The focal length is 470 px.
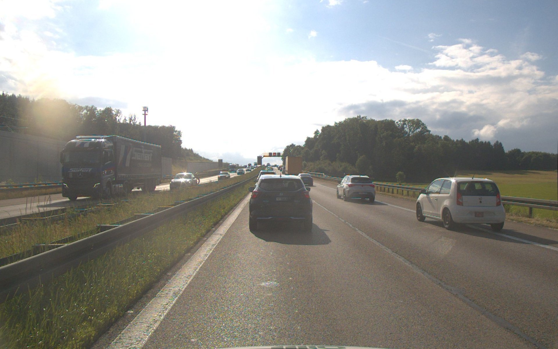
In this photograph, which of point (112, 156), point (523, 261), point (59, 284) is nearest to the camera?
point (59, 284)

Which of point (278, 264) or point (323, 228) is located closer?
point (278, 264)

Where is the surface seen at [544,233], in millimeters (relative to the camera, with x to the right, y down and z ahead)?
(7107, 1609, 12774)

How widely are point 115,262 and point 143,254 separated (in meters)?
1.81

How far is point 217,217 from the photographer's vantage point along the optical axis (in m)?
14.7

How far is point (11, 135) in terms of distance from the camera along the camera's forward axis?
4537cm

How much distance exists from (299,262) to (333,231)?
463 cm

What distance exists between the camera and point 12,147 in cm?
4544

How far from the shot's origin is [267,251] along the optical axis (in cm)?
936

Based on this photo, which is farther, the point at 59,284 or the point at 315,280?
the point at 315,280

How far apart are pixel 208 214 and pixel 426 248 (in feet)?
20.1

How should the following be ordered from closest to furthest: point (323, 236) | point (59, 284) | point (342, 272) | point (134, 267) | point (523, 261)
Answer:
point (59, 284) < point (134, 267) < point (342, 272) < point (523, 261) < point (323, 236)

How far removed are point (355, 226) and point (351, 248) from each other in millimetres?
4293

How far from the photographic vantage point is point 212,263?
8.05 meters

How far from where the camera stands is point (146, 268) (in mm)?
6454

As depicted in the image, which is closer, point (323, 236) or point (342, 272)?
point (342, 272)

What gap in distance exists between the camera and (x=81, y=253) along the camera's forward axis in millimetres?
5591

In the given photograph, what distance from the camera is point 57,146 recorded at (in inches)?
2179

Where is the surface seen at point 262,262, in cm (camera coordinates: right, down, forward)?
(-37, 153, 832)

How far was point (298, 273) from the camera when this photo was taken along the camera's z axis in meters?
7.31

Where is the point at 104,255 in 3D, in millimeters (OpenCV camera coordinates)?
(-2374, 1054, 6212)

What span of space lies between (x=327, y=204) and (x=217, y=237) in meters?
12.9

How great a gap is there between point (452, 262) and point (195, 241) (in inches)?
203
